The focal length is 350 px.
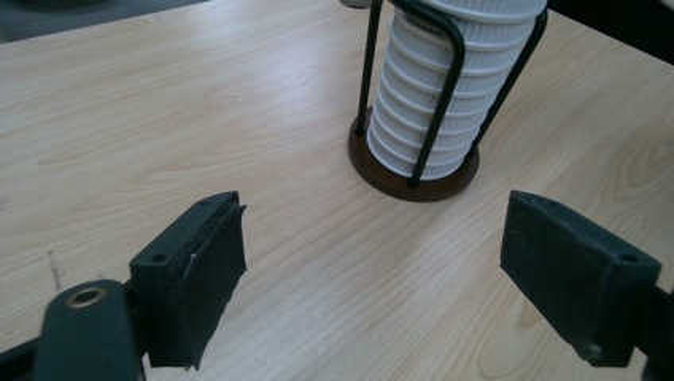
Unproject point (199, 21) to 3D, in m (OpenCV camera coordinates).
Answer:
(-0.155, -0.191, 0.387)

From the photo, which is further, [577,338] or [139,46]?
[139,46]

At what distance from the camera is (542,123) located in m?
0.332

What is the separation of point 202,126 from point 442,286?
22.0 cm

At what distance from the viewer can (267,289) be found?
20.3 cm

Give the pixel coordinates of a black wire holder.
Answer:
[441,113]

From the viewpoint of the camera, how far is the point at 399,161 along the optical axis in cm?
24.7

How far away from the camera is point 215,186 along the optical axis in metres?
0.245

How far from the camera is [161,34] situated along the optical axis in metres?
0.365

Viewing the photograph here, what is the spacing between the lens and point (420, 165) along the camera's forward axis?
232 millimetres

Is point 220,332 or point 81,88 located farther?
point 81,88

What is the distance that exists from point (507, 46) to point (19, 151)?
33.0cm

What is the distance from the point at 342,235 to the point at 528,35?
0.160 meters

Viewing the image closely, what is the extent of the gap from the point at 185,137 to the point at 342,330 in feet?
0.626

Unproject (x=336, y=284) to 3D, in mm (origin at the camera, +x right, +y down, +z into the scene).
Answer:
(0, 58, 209)

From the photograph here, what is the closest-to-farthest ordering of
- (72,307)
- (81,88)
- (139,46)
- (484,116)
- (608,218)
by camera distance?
(72,307), (484,116), (608,218), (81,88), (139,46)

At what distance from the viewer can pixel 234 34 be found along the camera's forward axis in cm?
37.8

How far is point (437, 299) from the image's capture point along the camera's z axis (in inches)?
8.25
